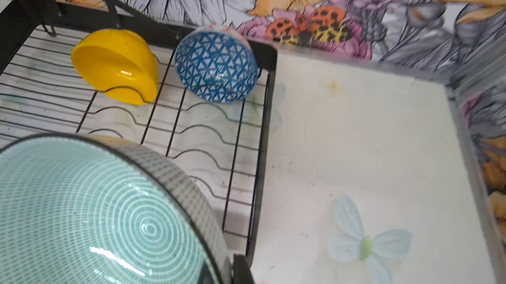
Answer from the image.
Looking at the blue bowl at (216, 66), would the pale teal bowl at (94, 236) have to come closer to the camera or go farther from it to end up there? farther
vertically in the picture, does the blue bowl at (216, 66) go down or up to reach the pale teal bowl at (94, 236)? down
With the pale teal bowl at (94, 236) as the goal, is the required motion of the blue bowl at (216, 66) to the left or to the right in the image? left
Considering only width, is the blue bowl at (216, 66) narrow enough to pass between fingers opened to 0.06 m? no
